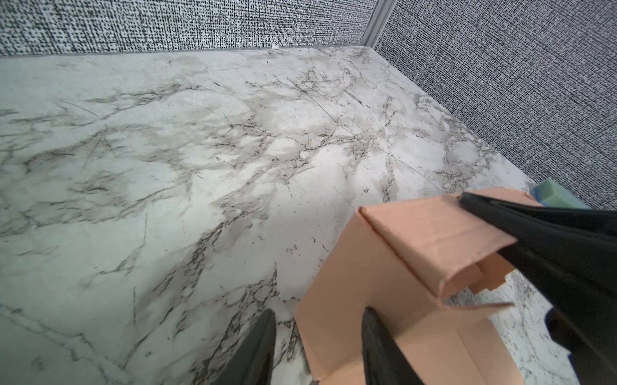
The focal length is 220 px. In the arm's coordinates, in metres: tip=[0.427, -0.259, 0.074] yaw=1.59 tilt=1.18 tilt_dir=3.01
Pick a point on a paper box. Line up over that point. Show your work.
Paper box: pixel (414, 250)
Going straight down, the gripper lands at: (279, 345)
Offset right in the image: about 0.016 m
Offset up in the image: about 0.012 m
Image right, in the arm's axes = (cos(yaw), sin(yaw)) = (cos(1.59), sin(1.59)) = (-0.019, 1.000)
Image up, in the arm's axes = (-sin(yaw), cos(yaw)) = (-1.000, -0.019)
Move = offset right * image right + offset up * image up = 0.016 * (-0.019, 1.000) + 0.012 * (-1.000, -0.019) = (-0.012, 0.016) m
Goal = tip + move = (0.427, -0.259) + (-0.012, 0.016) = (0.415, -0.243) m
Length of the move = sqrt((-0.012)^2 + 0.016^2) = 0.02000 m
Lined up already (within 0.02 m)? 0.02000 >= 0.02, so no
